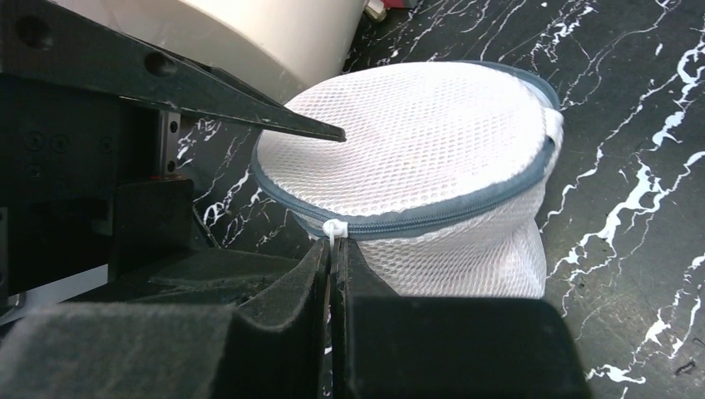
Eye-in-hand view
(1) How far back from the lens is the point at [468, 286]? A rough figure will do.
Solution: ~18 centimeters
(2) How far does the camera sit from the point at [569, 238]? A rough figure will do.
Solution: ~27 centimeters
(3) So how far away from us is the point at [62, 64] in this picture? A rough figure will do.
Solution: ~10 centimeters
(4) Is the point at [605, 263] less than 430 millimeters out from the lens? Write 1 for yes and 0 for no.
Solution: 1
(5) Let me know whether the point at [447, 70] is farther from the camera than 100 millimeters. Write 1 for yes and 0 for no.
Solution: 1
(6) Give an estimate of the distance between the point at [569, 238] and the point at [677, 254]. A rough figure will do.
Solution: ~6 centimeters
